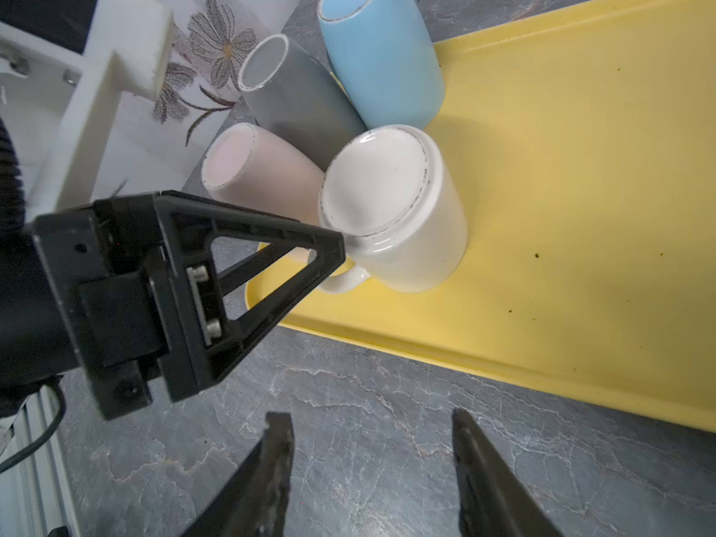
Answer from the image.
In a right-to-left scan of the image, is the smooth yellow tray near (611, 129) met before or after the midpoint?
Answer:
before
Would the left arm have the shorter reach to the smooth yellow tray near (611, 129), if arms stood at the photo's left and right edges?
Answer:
no
